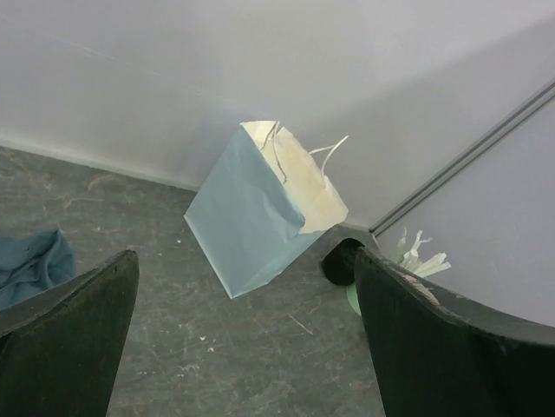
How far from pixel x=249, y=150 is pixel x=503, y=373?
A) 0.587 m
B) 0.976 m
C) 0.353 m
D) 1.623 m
A)
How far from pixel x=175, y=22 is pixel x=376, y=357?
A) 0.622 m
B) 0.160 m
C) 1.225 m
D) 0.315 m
A)
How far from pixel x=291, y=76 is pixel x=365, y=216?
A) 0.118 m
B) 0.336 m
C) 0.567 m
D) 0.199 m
C)
